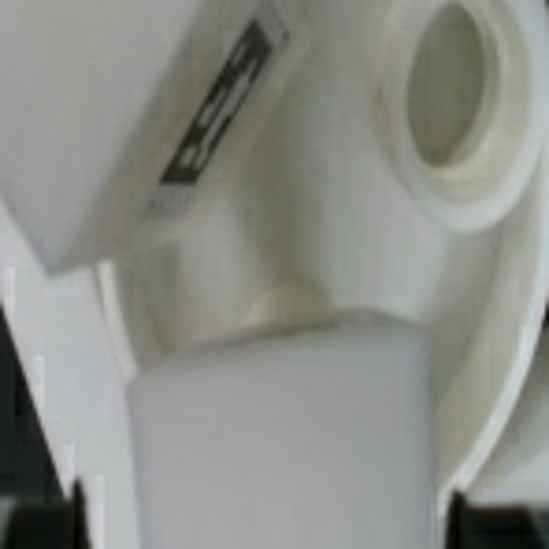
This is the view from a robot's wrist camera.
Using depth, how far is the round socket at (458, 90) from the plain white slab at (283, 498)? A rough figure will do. Straight line: 99 mm.
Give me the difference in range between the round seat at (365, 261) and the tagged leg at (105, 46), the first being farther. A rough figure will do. I'd say 90 mm.
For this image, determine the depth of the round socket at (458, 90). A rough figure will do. 151 mm.
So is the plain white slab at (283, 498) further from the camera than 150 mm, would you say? no
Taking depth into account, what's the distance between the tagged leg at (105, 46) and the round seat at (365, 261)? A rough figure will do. Just about 101 mm.
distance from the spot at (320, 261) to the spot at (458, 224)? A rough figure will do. approx 36 mm
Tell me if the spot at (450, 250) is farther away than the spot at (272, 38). yes
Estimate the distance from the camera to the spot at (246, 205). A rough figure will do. Estimated at 154 mm.
